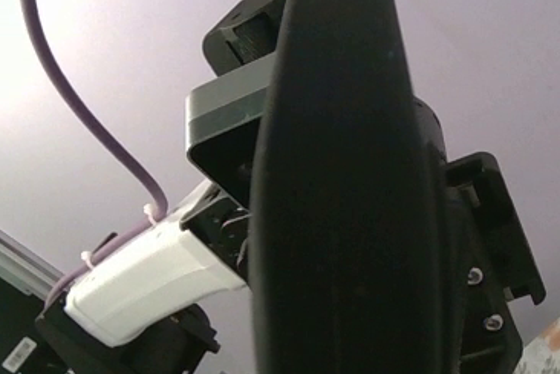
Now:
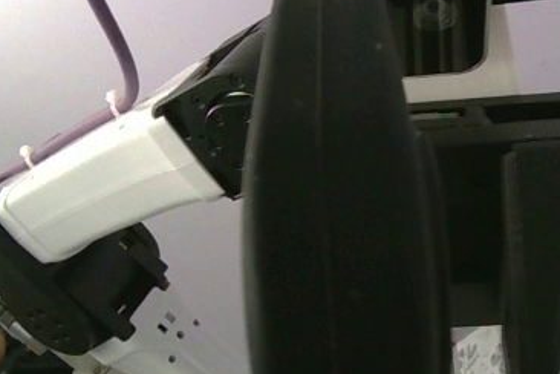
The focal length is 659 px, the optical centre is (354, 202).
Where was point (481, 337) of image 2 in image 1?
[529, 356]
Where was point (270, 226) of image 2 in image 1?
on the gripper
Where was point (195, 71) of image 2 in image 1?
moved
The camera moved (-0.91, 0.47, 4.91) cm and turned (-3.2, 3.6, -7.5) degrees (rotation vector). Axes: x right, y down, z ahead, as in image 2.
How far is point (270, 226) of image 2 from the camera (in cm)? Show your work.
In image 1: it moves with the camera, so can't triangulate
Depth by eye ≈ 5.5 cm
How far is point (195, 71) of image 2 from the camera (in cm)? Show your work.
In image 1: it moved, so can't triangulate
Depth by eye ≈ 30.4 cm
